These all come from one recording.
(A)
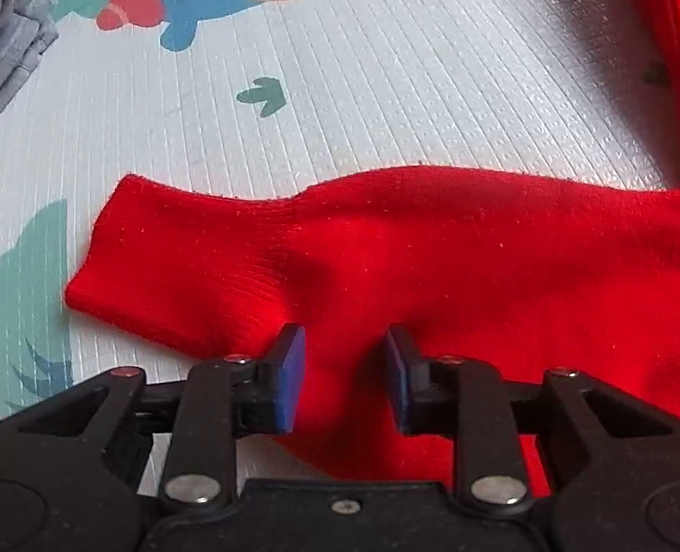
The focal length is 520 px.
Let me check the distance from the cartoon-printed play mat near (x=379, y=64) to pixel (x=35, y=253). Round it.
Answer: ~18 centimeters
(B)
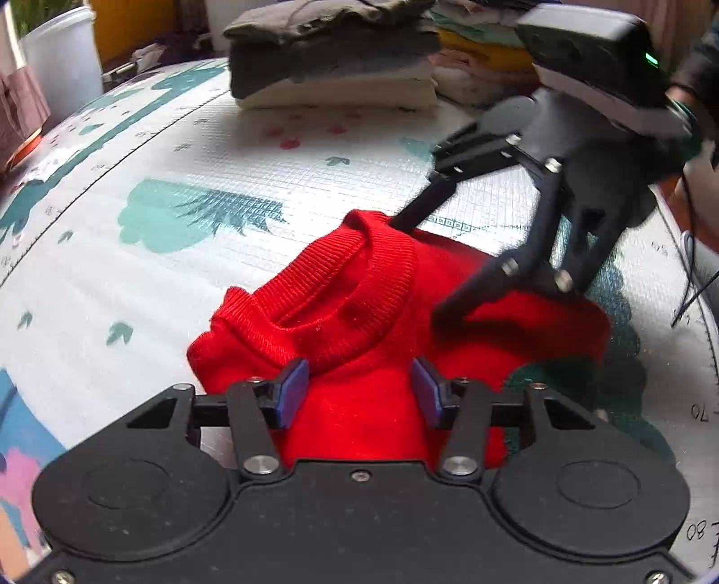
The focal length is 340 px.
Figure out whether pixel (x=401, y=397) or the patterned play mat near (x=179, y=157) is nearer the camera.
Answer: Pixel (x=401, y=397)
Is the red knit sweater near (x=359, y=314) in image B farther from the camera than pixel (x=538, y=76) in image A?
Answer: No
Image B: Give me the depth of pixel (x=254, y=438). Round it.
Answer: ~7 centimeters
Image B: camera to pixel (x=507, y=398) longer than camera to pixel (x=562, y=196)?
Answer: No
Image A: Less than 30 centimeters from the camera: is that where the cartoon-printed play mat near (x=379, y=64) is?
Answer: Yes
